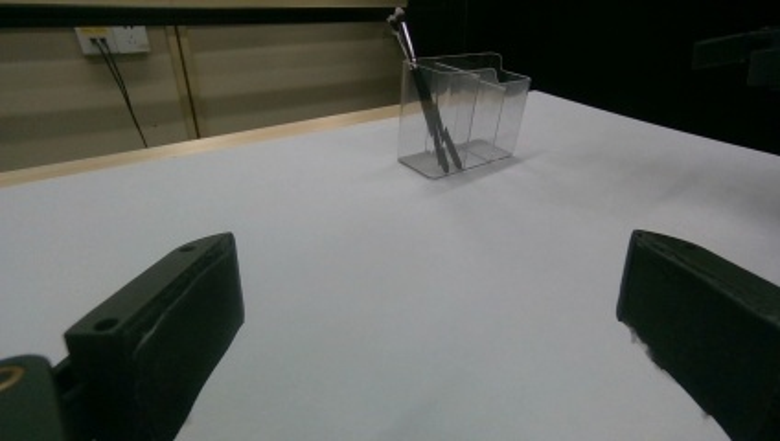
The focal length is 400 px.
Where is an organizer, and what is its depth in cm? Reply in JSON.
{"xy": [464, 96], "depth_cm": 35.3}
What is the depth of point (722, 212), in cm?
36.3
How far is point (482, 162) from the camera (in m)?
0.416
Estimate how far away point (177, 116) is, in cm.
136.2
